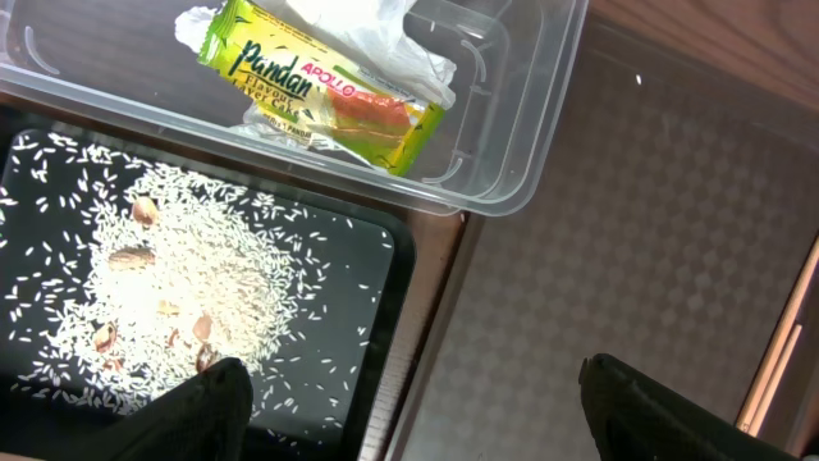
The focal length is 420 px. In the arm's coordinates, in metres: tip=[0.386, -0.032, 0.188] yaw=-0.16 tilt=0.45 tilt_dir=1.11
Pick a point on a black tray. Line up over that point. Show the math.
Black tray: pixel (371, 263)
Where the gripper would land: (371, 272)
Offset right in the picture ≈ 0.000 m
Offset up in the picture ≈ 0.006 m
Picture right, in the arm's axes = (cos(yaw), sin(yaw)) = (cos(-0.16), sin(-0.16)) = (0.987, -0.159)
Picture up, in the arm's axes = (-sin(yaw), cos(yaw)) = (0.159, 0.987)
Move = offset right × picture right + offset up × picture up = 0.000 × (0.987, -0.159) + 0.006 × (0.159, 0.987) = (0.001, 0.006) m
Target = tip + move = (0.386, -0.032) + (0.001, 0.006) = (0.387, -0.026) m
Length of the move = √(0.001² + 0.006²) = 0.006 m
Already lined up (within 0.02 m)? 0.006 < 0.02, so yes
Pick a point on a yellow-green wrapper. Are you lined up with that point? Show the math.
Yellow-green wrapper: pixel (316, 94)
Where the gripper would land: (371, 272)
Offset right in the picture ≈ -0.035 m
Offset up in the picture ≈ 0.111 m
Picture right, in the arm's axes = (cos(yaw), sin(yaw)) = (cos(-0.16), sin(-0.16)) = (0.987, -0.159)
Picture up, in the arm's axes = (-sin(yaw), cos(yaw)) = (0.159, 0.987)
Move = offset right × picture right + offset up × picture up = -0.035 × (0.987, -0.159) + 0.111 × (0.159, 0.987) = (-0.017, 0.115) m
Target = tip + move = (0.386, -0.032) + (-0.017, 0.115) = (0.369, 0.083) m
Length of the move = √((-0.017)² + 0.115²) = 0.116 m
Lined up (within 0.02 m)? 0.116 ≥ 0.02, so no
